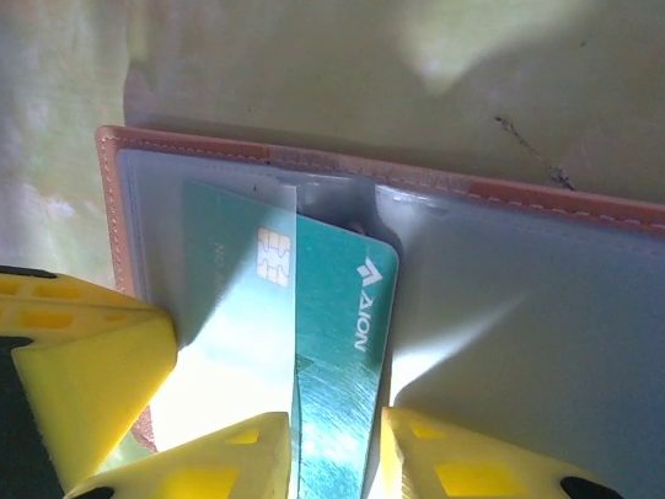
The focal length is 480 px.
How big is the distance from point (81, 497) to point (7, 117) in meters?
0.155

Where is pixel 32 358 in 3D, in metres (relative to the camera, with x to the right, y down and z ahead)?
(-0.056, 0.020, 0.088)

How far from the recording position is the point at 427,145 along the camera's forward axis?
82 millimetres

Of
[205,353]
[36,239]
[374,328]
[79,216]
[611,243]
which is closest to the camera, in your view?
[611,243]

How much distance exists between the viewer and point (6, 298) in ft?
0.351

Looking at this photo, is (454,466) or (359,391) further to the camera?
(359,391)

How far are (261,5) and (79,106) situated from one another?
0.249 feet

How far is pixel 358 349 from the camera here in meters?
0.094

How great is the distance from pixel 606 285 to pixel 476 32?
4.3 cm

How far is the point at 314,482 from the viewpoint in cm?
11.4

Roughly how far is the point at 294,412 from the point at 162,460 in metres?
0.042

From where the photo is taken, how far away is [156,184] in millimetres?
114

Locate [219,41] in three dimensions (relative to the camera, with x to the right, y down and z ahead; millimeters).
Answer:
(-24, -45, 102)

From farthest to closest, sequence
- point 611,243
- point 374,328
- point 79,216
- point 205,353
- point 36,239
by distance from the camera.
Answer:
point 36,239
point 79,216
point 205,353
point 374,328
point 611,243

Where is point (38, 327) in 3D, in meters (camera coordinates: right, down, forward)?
(-0.063, 0.017, 0.102)

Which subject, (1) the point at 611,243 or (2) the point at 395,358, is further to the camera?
(2) the point at 395,358

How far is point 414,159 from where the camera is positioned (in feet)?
0.276

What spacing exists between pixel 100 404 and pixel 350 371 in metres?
0.054

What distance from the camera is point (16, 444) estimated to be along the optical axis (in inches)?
3.56

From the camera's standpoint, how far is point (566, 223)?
0.234 ft

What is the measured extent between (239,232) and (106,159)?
0.058 meters

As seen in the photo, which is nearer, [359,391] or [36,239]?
[359,391]

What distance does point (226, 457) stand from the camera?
0.236ft
